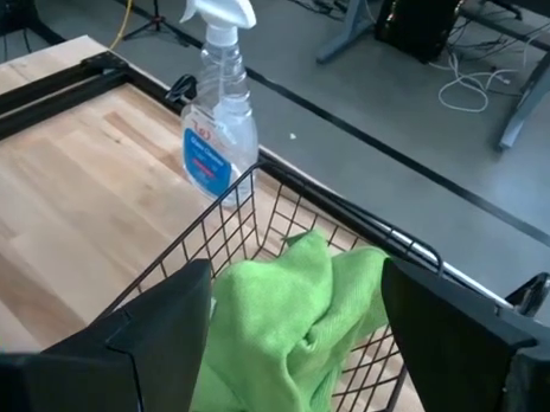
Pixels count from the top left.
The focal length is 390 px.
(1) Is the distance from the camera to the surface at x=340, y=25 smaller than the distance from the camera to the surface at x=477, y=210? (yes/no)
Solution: no
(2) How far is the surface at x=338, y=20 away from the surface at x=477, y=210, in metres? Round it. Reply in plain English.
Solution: The distance of the surface at x=338, y=20 from the surface at x=477, y=210 is about 1.9 meters.
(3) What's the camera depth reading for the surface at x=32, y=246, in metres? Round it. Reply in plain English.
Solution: The distance between the lens and the surface at x=32, y=246 is 0.5 meters.
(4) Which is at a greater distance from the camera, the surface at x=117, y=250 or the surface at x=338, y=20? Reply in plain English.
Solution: Of the two, the surface at x=117, y=250 and the surface at x=338, y=20, the farther is the surface at x=338, y=20.
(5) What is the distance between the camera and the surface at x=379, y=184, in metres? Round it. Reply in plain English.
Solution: Seen from the camera, the surface at x=379, y=184 lies at a depth of 1.9 meters.
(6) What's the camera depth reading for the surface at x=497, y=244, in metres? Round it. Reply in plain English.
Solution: Relative to the camera, the surface at x=497, y=244 sits at a depth of 1.8 meters.
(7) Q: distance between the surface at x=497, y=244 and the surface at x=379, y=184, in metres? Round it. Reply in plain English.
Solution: The Euclidean distance from the surface at x=497, y=244 to the surface at x=379, y=184 measures 0.6 meters.
